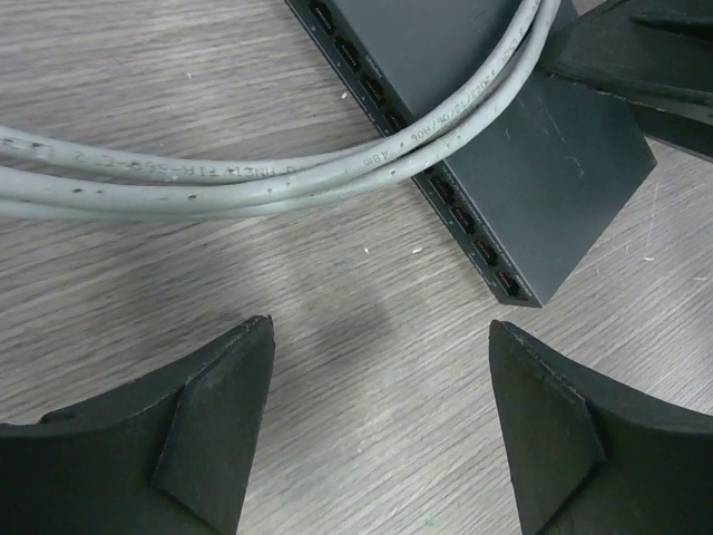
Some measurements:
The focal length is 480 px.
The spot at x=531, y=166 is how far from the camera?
About 17.9 cm.
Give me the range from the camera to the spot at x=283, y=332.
About 16.2 cm.
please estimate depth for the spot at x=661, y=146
About 24.7 cm.
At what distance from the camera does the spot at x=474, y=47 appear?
About 16.8 cm.
